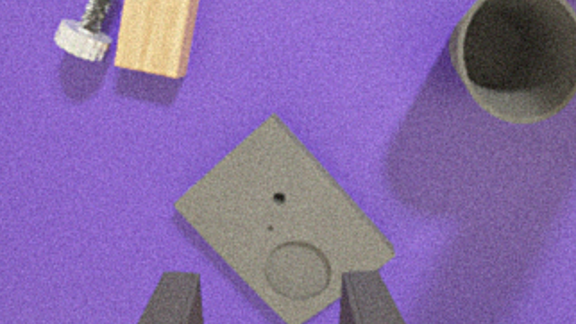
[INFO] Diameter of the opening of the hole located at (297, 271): 0.046 meters
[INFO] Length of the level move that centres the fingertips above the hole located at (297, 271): 0.078 meters
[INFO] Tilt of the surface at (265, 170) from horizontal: 0°
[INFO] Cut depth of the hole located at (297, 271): 0.006 meters
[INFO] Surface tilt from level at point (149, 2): 0°
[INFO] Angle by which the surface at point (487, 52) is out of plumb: 90°
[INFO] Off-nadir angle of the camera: 16°
